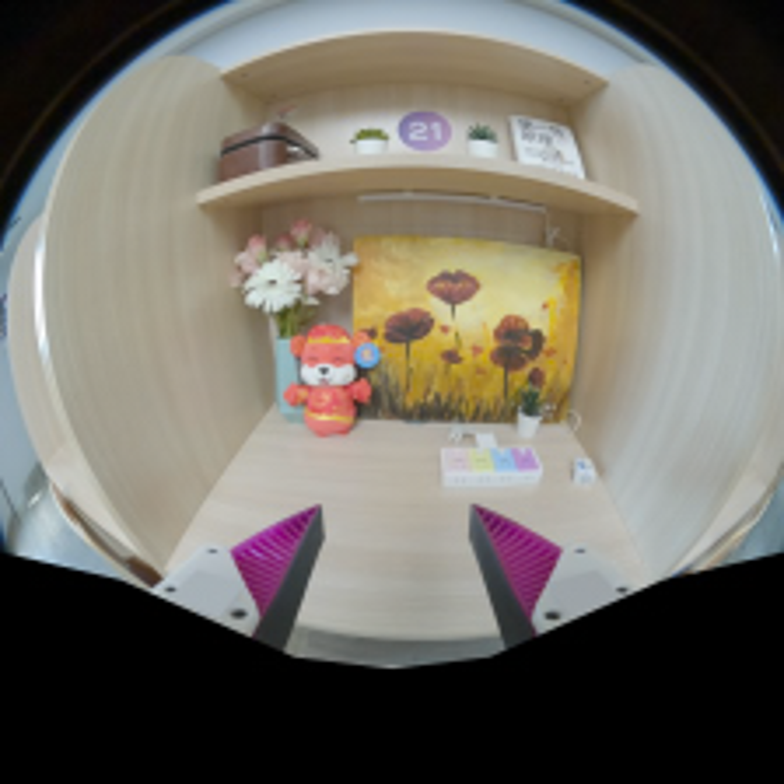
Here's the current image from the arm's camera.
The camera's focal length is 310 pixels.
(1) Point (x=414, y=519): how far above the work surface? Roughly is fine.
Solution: 0 centimeters
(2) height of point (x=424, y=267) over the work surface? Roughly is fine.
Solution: 33 centimeters
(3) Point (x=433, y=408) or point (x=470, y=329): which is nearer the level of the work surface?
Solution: point (x=433, y=408)
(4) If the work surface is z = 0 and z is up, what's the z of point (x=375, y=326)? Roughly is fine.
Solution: 21 centimeters
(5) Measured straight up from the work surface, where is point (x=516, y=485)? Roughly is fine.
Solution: 0 centimeters
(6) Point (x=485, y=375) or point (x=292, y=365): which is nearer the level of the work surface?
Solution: point (x=485, y=375)
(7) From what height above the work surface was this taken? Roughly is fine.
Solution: 39 centimeters
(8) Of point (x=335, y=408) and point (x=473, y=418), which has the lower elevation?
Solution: point (x=473, y=418)
